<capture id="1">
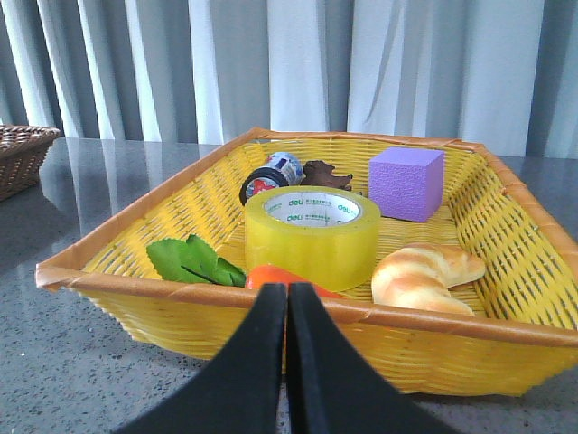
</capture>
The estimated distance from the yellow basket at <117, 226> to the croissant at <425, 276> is 20 cm.
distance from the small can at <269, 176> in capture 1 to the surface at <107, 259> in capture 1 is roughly 21 cm
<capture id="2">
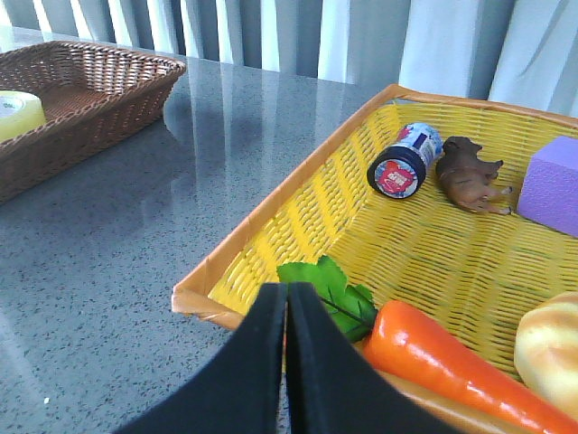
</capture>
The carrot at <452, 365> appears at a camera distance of 22 cm.
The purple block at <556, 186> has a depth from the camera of 37 cm.
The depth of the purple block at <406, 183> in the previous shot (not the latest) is 43 cm.
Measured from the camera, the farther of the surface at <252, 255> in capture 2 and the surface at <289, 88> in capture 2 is the surface at <289, 88> in capture 2.
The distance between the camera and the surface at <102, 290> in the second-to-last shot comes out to 22 cm.
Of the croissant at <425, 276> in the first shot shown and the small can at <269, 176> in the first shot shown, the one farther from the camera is the small can.
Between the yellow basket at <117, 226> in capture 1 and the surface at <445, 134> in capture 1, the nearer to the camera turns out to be the yellow basket at <117, 226> in capture 1.
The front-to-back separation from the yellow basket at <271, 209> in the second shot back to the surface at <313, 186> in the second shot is 5 cm.
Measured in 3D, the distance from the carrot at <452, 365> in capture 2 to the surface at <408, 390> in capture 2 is 5 cm.
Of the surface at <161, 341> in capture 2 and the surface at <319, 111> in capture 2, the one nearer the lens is the surface at <161, 341> in capture 2.
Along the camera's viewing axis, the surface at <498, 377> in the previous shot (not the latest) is 22 cm out.
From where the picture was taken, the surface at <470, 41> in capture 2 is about 60 cm away.
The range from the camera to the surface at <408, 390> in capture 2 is 18 cm.
